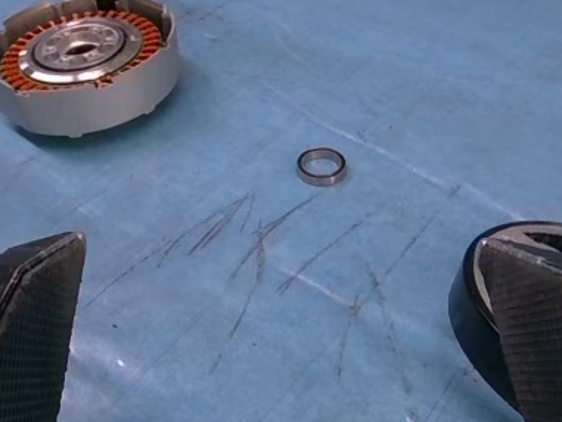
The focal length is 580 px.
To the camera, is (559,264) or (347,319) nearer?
(559,264)

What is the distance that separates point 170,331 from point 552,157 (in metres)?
0.163

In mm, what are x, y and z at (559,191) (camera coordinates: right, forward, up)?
(102, 227, 8)

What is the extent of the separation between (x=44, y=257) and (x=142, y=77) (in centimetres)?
17.2

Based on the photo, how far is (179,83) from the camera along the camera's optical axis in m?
0.276

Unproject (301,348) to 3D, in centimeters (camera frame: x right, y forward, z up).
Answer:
(0.6, 18.0, -4.2)

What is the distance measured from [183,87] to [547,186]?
16.1cm

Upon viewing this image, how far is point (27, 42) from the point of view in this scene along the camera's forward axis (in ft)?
0.848

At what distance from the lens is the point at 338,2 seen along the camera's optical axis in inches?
13.08

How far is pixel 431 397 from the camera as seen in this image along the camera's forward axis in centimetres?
16.9

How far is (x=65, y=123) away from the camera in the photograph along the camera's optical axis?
0.237 metres

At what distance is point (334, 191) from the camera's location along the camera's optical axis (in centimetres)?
22.6

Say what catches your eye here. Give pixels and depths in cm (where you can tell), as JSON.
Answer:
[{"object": "rotor", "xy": [474, 319]}, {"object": "housing", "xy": [78, 56], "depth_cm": 24.8}]

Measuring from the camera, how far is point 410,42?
0.993ft

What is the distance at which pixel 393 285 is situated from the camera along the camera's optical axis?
0.195 meters

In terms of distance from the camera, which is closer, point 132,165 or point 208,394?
point 208,394

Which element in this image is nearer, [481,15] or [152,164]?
[152,164]

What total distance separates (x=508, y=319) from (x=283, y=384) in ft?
0.280
